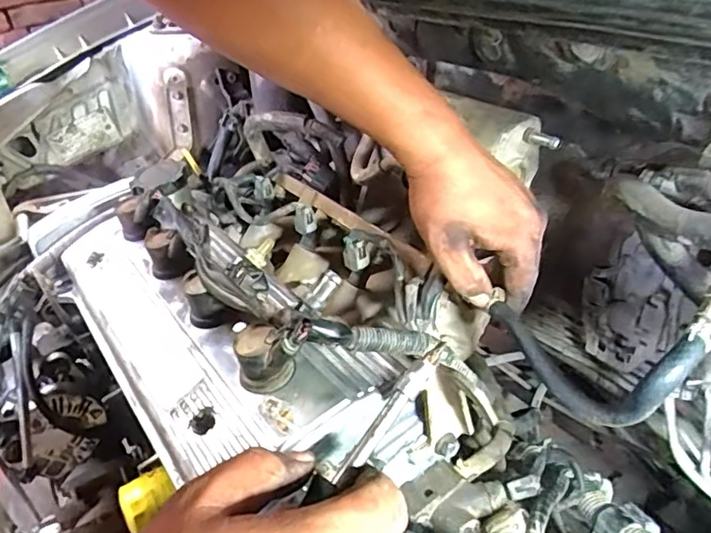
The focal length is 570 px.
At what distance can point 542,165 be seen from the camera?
56.1 centimetres

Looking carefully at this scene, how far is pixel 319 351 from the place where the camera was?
40.8cm

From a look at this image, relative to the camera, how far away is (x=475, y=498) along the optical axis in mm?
414

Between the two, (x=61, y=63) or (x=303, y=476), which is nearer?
(x=303, y=476)

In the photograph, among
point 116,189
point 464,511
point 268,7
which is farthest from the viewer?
point 116,189

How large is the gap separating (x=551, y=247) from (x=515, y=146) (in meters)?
0.152

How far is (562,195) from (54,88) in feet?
2.336

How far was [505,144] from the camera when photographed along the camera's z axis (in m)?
0.515

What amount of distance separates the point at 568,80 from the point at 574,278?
270 mm

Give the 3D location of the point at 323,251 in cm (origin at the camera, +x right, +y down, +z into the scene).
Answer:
(-3.5, -1.6, 61.9)

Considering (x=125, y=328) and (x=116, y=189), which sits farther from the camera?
(x=116, y=189)

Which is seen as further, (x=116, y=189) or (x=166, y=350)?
(x=116, y=189)

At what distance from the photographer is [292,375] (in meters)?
0.392

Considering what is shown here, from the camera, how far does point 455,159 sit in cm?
40.5

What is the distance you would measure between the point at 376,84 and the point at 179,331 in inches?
9.44

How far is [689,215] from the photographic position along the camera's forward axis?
38.8 cm

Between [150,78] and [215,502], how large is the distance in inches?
29.42

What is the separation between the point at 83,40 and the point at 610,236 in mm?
764

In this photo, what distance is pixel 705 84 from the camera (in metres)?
0.338

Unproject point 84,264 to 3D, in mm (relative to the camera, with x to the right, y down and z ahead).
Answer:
(-273, -2, 558)

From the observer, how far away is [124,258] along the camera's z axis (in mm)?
541

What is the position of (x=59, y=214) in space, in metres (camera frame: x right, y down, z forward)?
(-0.333, -0.059, 0.621)

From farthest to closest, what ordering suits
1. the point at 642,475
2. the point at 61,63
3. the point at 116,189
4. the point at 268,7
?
the point at 61,63, the point at 642,475, the point at 116,189, the point at 268,7
